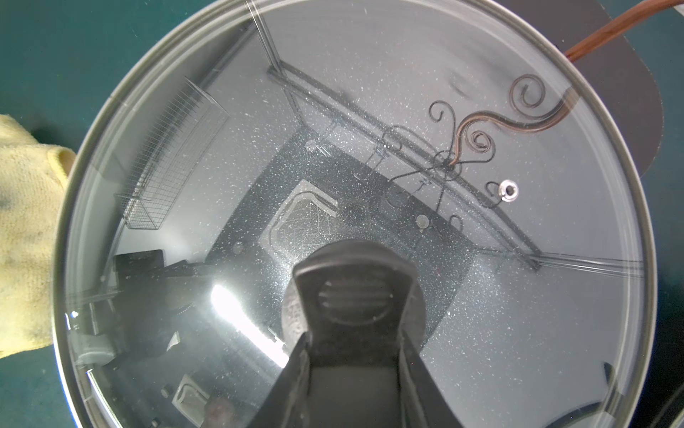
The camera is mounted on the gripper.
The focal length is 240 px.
measured depth of the spot at (86, 61)	23.0 centimeters
measured depth of the spot at (116, 15)	22.9 centimeters
measured depth of the spot at (314, 358)	7.8 centimeters
measured depth of the spot at (311, 401)	7.3 centimeters
measured depth of the spot at (112, 105)	10.2 centimeters
